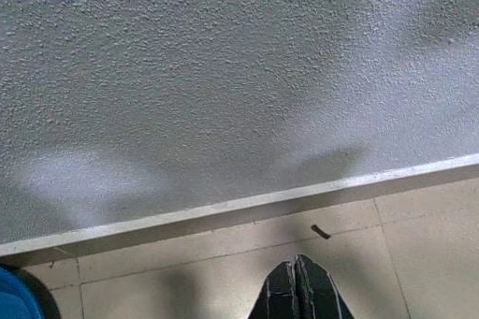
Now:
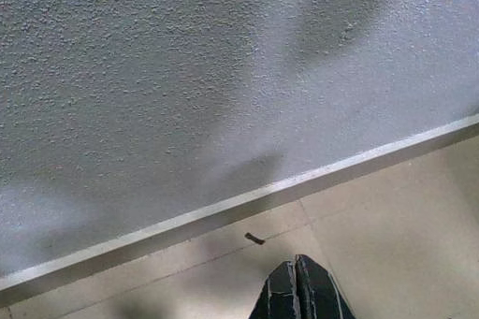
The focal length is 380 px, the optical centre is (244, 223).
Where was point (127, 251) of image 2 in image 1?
[193, 224]
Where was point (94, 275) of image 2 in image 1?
[158, 242]
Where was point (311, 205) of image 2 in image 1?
[386, 206]
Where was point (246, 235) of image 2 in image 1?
[312, 226]
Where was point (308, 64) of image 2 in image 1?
[426, 52]
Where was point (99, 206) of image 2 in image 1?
[176, 176]
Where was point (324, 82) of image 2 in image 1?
[438, 75]
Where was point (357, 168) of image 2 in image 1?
[445, 174]
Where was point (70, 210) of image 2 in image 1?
[149, 176]
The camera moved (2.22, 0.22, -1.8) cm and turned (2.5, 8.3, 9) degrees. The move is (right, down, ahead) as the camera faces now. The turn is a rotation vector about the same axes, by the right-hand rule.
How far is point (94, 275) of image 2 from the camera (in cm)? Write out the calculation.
In image 1: (158, 242)
Lens distortion: small
With the camera's turn undone = (158, 242) rotated by (-2.5, -8.3, -9) degrees = (103, 278)
Parallax in x = 103 - 94 = 9 px, too small to triangulate
Depth ≈ 68.1 cm
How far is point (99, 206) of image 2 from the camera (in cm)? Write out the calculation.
In image 1: (176, 176)
Lens distortion: small
With the camera's turn undone = (176, 176) rotated by (-2.5, -8.3, -9) degrees = (112, 207)
Parallax in x = 112 - 99 = 13 px
Pixels from centre = 112 - 244 = -132 px
Depth = (focal length * move right - pixels from centre * move ahead) / parallax = (380 * 2.22 - (-132) * (-1.8)) / 13 = (843.6 - 237.6) / 13 = 606 / 13 = 46.6 cm
